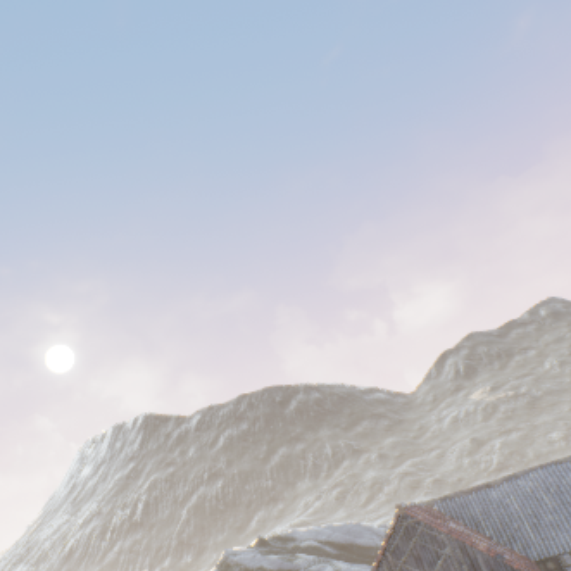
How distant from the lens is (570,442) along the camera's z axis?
81221mm

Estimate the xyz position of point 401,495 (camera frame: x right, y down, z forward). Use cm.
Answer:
(1546, 3075, 8177)

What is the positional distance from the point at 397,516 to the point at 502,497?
26.2ft

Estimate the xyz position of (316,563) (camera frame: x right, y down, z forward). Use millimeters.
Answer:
(1637, 18377, 36060)

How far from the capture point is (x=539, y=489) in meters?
24.6

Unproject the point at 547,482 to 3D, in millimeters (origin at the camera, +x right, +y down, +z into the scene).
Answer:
(10412, 8325, 24691)

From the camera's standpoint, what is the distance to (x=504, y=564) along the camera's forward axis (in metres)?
18.4

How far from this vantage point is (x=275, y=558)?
36.6 m

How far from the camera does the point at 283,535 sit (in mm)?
39362

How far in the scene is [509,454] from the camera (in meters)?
83.3

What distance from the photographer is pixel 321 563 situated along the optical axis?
118 feet

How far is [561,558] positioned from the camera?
22648mm

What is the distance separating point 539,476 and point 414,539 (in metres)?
8.44

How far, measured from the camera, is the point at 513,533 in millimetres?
23481
